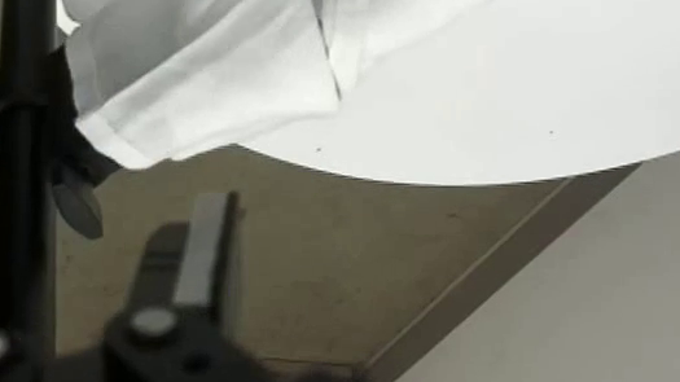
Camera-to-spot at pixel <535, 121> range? 33.8 inches
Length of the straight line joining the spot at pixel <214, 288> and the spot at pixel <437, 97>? 27.2 inches
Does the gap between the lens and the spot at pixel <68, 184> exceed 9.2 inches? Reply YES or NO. YES
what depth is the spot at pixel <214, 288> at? 5.0 inches
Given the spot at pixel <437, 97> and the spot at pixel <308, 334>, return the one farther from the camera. The spot at pixel <308, 334>
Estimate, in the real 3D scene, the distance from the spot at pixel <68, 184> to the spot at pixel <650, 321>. 55.6 inches
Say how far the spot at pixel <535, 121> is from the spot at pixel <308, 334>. 65.1 inches
